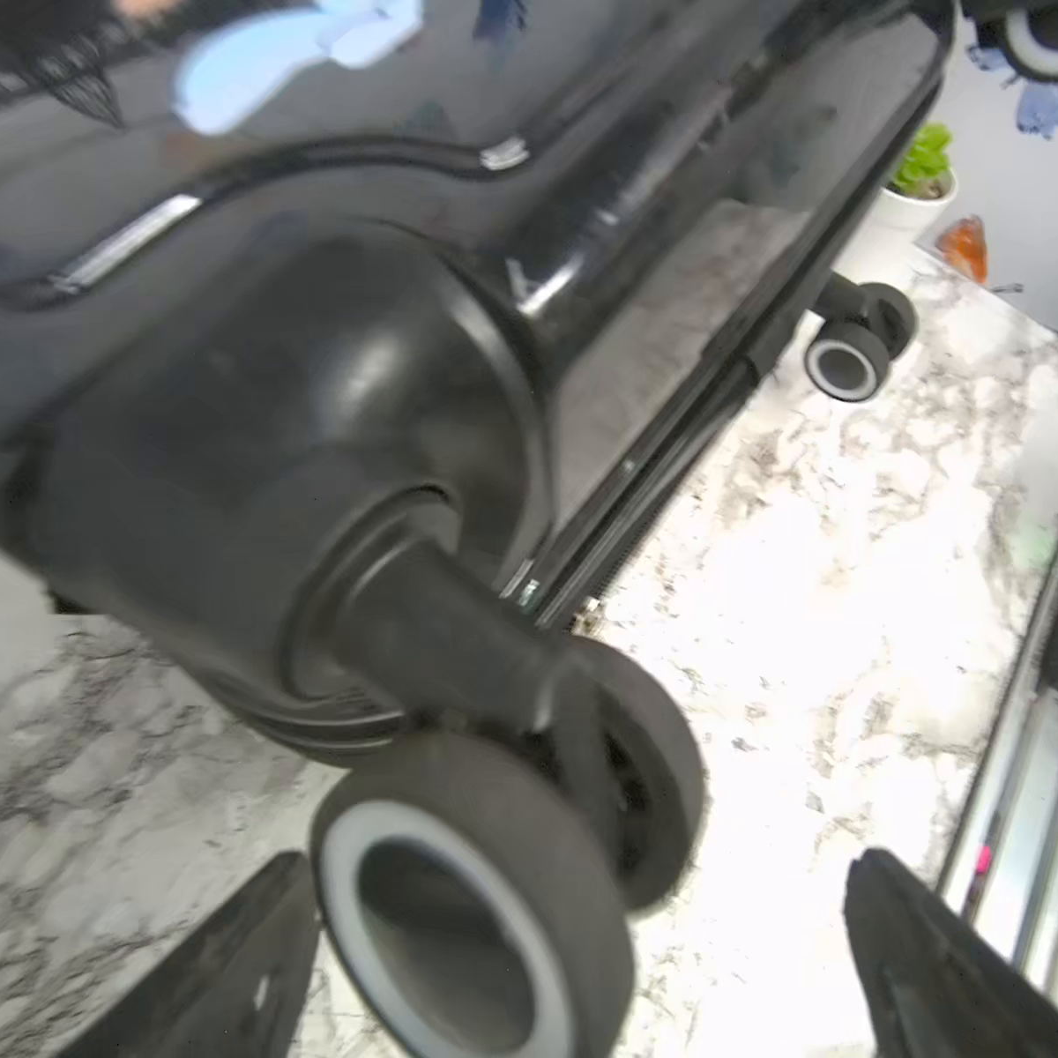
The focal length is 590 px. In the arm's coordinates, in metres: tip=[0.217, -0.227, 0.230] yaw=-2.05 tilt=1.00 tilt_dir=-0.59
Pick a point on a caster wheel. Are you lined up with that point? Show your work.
Caster wheel: at (893, 321)
Going straight down, the gripper lands at: (495, 894)
Offset right in the picture ≈ 0.228 m
Offset up in the picture ≈ 0.291 m
Picture right, in the arm's axes = (cos(yaw), sin(yaw)) = (cos(-2.05), sin(-2.05)) = (-0.461, -0.887)
Picture up, in the arm's axes = (-sin(yaw), cos(yaw)) = (0.887, -0.461)
Move = offset right × picture right + offset up × picture up = 0.228 × (-0.461, -0.887) + 0.291 × (0.887, -0.461) = (0.153, -0.336) m
New position = tip + move = (0.217, -0.227) + (0.153, -0.336) = (0.370, -0.563) m
Distance to move = √(0.153² + (-0.336)²) = 0.369 m
Lined up (within 0.02 m)? 0.369 ≥ 0.02, so no
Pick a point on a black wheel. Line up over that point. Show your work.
Black wheel: at (846, 358)
Going straight down, the gripper lands at: (495, 894)
Offset right in the picture ≈ 0.201 m
Offset up in the picture ≈ 0.274 m
Picture right, in the arm's axes = (cos(yaw), sin(yaw)) = (cos(-2.05), sin(-2.05)) = (-0.461, -0.887)
Picture up, in the arm's axes = (-sin(yaw), cos(yaw)) = (0.887, -0.461)
Move = offset right × picture right + offset up × picture up = 0.201 × (-0.461, -0.887) + 0.274 × (0.887, -0.461) = (0.150, -0.305) m
New position = tip + move = (0.217, -0.227) + (0.150, -0.305) = (0.367, -0.532) m
Distance to move = √(0.150² + (-0.305)²) = 0.340 m
Lined up to begin with (within 0.02 m)? 0.340 ≥ 0.02, so no
